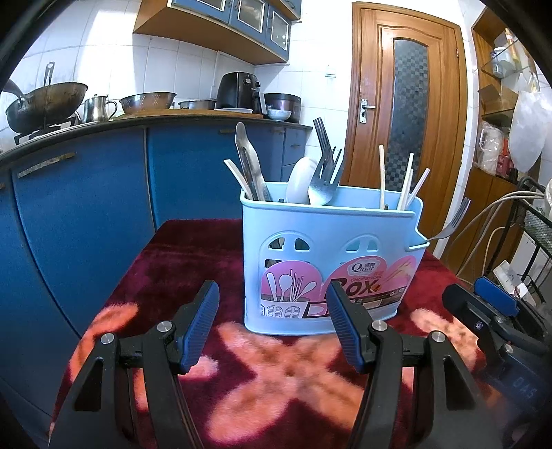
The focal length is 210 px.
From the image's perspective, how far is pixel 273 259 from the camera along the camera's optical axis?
0.163m

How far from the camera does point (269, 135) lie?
0.997 metres

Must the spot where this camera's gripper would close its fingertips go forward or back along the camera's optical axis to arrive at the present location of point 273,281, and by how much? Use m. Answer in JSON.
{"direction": "forward", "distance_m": 0.039}

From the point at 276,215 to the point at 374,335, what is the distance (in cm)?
10.0

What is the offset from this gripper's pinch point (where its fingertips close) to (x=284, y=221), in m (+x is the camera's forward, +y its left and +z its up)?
(0.017, -0.007, 0.041)

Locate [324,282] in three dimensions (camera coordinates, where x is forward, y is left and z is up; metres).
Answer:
(0.171, -0.041, -0.043)

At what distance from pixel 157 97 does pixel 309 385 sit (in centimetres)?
79.6

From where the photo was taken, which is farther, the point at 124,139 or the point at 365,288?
the point at 124,139

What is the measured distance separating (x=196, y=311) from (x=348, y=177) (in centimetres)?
153.2

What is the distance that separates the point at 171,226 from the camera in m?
0.402

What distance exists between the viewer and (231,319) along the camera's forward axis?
212 mm

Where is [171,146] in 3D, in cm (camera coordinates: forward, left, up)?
(52.7, 29.9, 24.3)

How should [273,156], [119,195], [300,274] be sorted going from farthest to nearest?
[273,156], [119,195], [300,274]

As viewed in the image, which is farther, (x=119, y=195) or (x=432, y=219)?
(x=432, y=219)

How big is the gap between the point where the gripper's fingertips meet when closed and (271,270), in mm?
35

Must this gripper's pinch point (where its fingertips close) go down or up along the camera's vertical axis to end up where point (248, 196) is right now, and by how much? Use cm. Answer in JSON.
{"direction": "up", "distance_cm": 6.3}

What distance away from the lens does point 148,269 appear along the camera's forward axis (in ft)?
0.885

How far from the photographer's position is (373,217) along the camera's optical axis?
0.148 metres

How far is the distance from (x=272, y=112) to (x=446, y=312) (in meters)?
1.221

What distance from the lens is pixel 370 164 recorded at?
1336mm

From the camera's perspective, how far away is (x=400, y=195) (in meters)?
0.211

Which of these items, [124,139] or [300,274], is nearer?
[300,274]

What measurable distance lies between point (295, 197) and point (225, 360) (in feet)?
0.539

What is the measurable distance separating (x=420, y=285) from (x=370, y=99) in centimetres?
137.8

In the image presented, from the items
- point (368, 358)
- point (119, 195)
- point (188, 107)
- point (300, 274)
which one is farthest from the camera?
point (188, 107)

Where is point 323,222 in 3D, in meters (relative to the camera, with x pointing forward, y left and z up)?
(0.148, -0.034, 0.005)

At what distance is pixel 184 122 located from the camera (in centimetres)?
53.5
